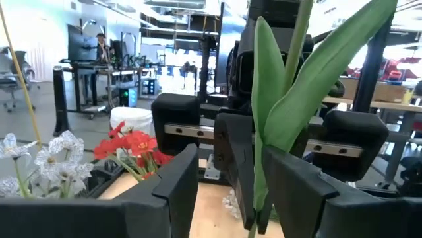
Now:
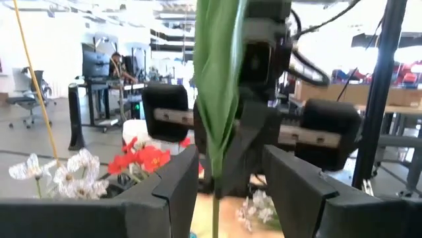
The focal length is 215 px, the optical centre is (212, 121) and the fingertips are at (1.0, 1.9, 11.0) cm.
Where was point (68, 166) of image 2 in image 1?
[50, 148]
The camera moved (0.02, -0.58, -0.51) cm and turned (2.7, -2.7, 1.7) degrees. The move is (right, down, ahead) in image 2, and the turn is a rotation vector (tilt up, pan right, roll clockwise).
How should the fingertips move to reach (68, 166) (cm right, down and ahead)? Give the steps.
Same point in image 1: (50, 148)
Lens distortion: small
Without the rotation = (50, 148) rotated by (-2.7, 2.7, -1.7) degrees = (65, 162)
Disparity in y = 162 - 166 = -4 px, too small to triangulate
Estimated depth: about 20.3 cm
Right of the camera: about -13.8 cm
Down from the camera: about 4.4 cm
Offset = (right, down, depth) - fingertips = (-13.8, 4.4, 20.3) - (1.0, 1.9, 11.0) = (-14.8, 2.5, 9.3) cm
Would the fingertips close on that exact spot? no
